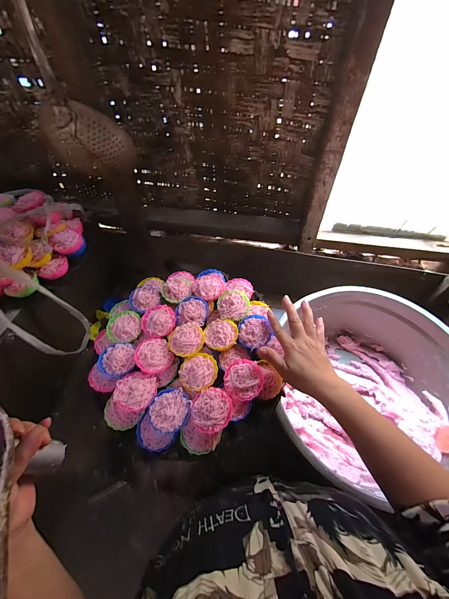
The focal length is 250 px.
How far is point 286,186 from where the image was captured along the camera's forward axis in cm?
70.0

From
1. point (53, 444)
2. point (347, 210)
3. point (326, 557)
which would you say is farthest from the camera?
point (347, 210)

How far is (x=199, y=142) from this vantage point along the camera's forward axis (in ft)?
2.181

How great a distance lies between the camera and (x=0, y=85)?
61.1 cm

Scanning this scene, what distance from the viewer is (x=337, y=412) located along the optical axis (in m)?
0.337

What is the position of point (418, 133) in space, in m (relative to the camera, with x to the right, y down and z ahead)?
(0.604, -0.518, 0.785)

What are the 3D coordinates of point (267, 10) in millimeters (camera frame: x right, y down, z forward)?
(77, -517, 451)

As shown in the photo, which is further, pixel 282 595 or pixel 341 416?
pixel 341 416

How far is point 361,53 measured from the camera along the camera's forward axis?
411 mm

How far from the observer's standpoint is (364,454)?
13.12 inches

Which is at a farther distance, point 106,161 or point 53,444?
point 106,161

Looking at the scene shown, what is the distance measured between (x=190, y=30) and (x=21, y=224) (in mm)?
511

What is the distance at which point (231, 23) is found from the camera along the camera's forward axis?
1.551 feet

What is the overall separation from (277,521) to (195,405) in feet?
0.534

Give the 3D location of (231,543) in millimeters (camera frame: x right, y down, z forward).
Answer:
(7, 248, 256)

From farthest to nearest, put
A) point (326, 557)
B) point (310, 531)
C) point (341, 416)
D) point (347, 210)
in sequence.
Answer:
point (347, 210)
point (341, 416)
point (310, 531)
point (326, 557)

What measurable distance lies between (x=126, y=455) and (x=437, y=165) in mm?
1137

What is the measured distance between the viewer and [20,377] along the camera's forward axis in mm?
528

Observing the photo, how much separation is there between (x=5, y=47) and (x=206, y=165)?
1.576 ft

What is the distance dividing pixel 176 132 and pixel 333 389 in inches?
27.29

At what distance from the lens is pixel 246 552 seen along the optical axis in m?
0.246

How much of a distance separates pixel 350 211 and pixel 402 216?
0.640ft

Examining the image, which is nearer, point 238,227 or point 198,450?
point 198,450
